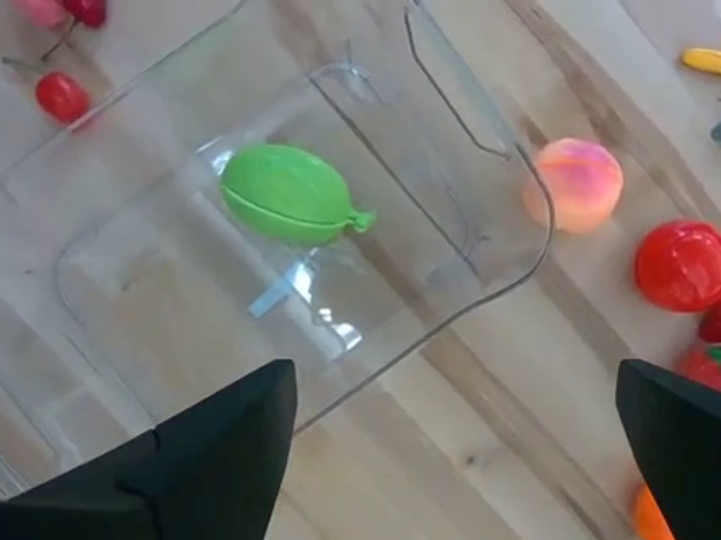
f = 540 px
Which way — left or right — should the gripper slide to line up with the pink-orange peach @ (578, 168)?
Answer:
Right.
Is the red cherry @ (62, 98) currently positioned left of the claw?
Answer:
Yep.
